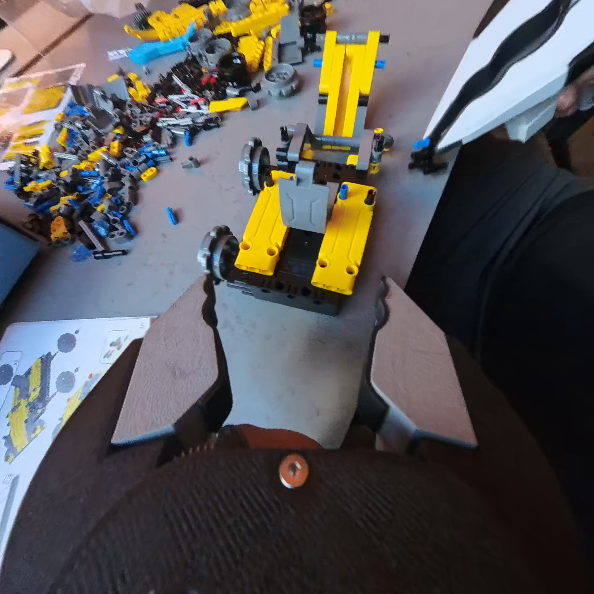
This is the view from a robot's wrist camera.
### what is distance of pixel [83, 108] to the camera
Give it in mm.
roughly 293 mm

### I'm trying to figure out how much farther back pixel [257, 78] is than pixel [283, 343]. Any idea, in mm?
roughly 110 mm

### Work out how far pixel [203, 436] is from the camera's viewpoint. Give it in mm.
roughly 69 mm

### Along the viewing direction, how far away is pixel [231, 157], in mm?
roughly 233 mm

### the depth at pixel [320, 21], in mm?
roughly 267 mm

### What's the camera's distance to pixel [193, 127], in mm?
roughly 248 mm

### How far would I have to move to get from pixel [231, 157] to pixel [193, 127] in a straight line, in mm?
roughly 59 mm

